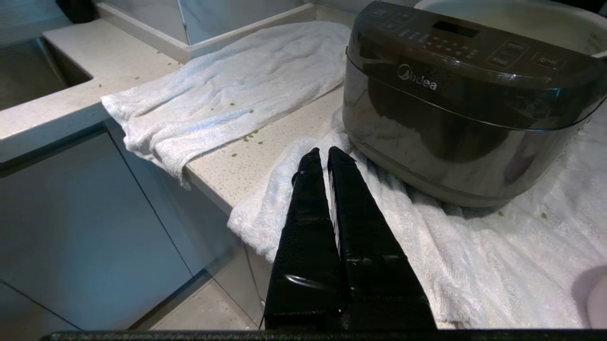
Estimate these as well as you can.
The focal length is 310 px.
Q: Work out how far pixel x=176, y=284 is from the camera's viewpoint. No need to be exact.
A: 1.06m
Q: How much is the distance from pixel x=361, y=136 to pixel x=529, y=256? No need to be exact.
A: 0.23m
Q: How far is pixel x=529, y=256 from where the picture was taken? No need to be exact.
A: 0.32m
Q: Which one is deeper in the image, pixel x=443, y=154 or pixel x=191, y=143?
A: pixel x=191, y=143
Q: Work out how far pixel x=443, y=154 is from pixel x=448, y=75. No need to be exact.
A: 0.08m
